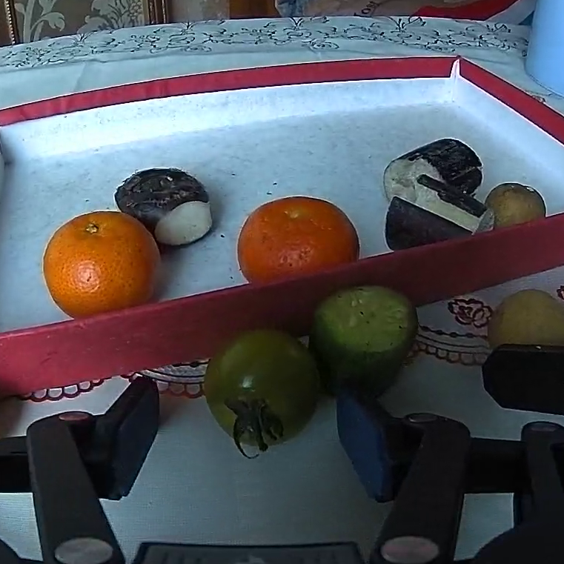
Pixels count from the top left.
- A gripper sweeps horizontally across the image from the left edge to the right edge. Which does it pass first, the cut green fruit at (364, 330) or the dark green tomato at (262, 386)?
- the dark green tomato
- Rotate the picture so its right edge becomes the top. Is the dark green tomato at (262, 386) now above or below the cut green fruit at (364, 330)?
- below
